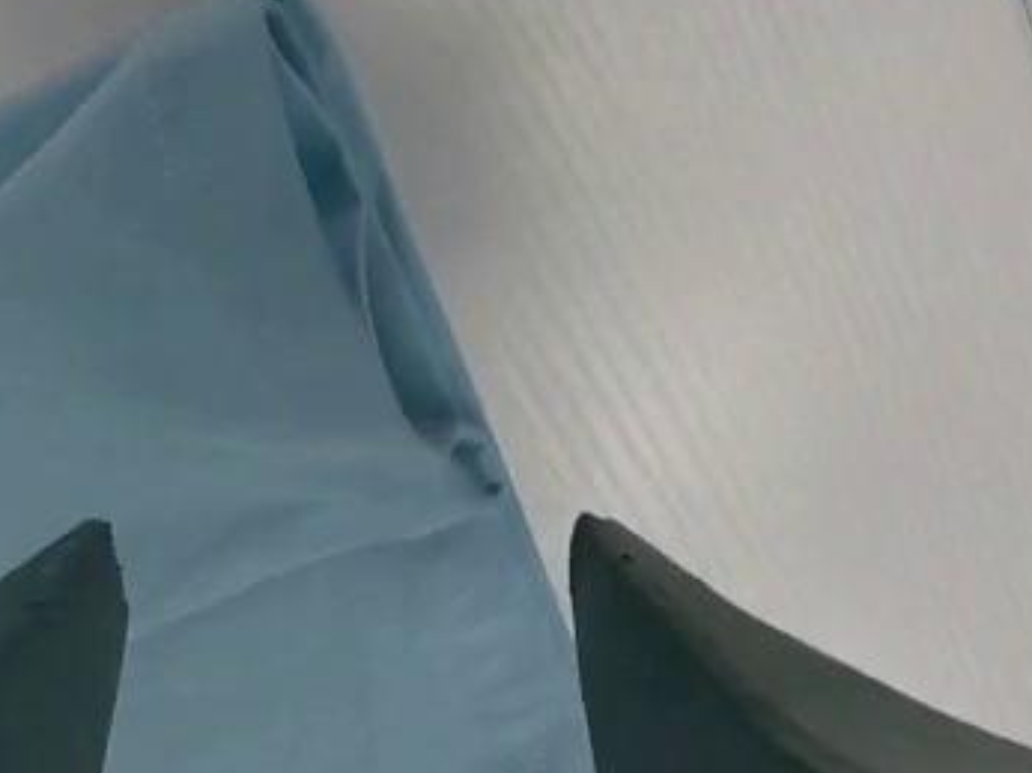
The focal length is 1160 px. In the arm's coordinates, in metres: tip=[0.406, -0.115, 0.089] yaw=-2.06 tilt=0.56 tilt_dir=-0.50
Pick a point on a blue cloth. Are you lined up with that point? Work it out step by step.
Blue cloth: pixel (132, 299)
Where the gripper would land: (347, 366)
Gap right in the image ≈ -0.040 m
Gap up in the image ≈ 0.013 m
Image right, in the arm's axes = (cos(yaw), sin(yaw)) = (cos(-2.06), sin(-2.06)) = (-0.470, -0.883)
Image up, in the arm's axes = (-sin(yaw), cos(yaw)) = (0.883, -0.470)
Move = gap right * image right + gap up * image up = -0.040 * (-0.470, -0.883) + 0.013 * (0.883, -0.470) = (0.030, 0.029) m
Target = tip + move = (0.406, -0.115) + (0.030, 0.029) = (0.436, -0.086) m
Length of the move = sqrt(0.030^2 + 0.029^2) = 0.042 m
Lined up (within 0.02 m)? 0.042 >= 0.02, so no
